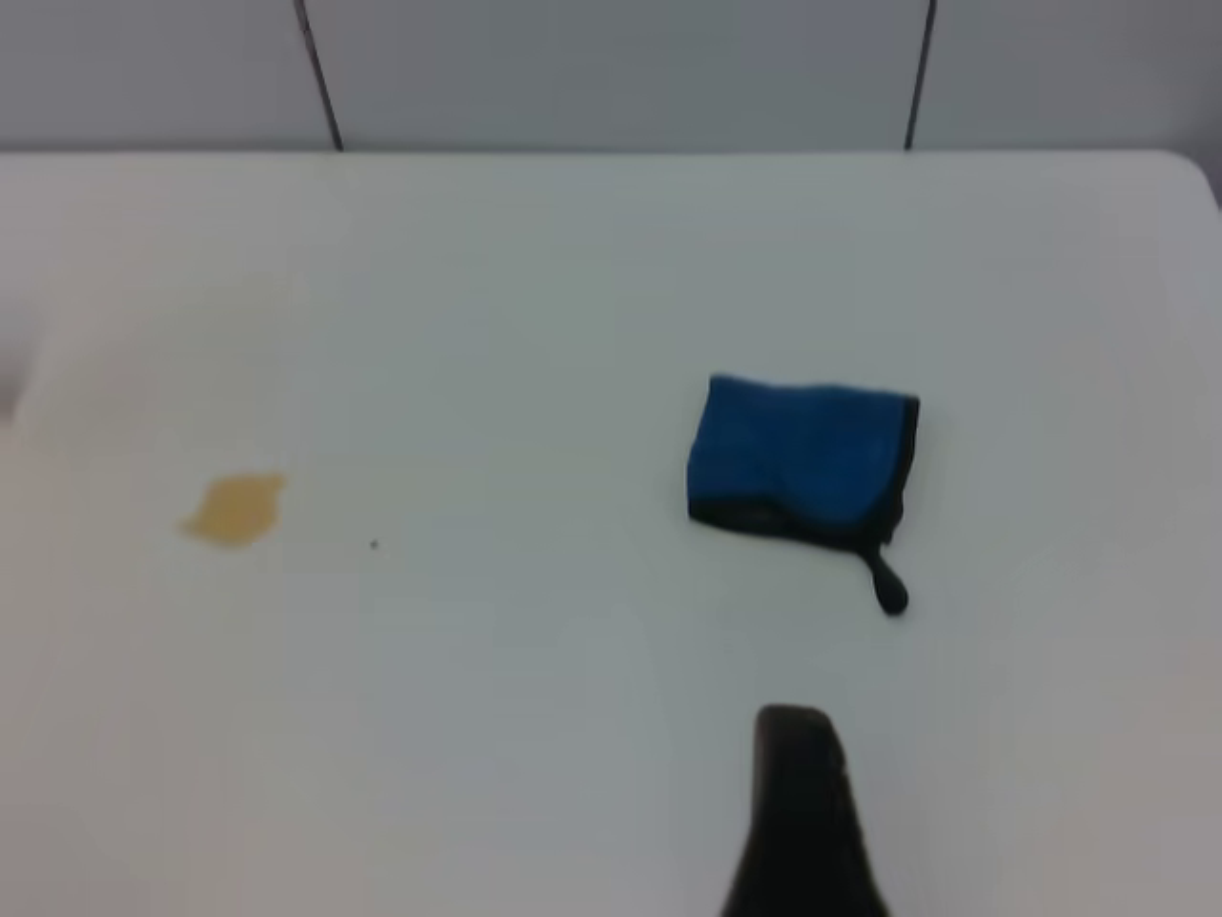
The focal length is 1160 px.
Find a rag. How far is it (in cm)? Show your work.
Location: (800, 461)
Edge pixels: (686, 484), (901, 503)
Size in pixels = sqrt((901 - 686)**2 + (503 - 484)**2) = 216 px
Real size ~ 11.4 cm
Distance from the camera = focal length * real size / size in pixels = 1160 * 11.4 / 216 = 61.2 cm
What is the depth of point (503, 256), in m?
0.771
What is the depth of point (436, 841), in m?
0.539
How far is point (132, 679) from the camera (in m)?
0.597
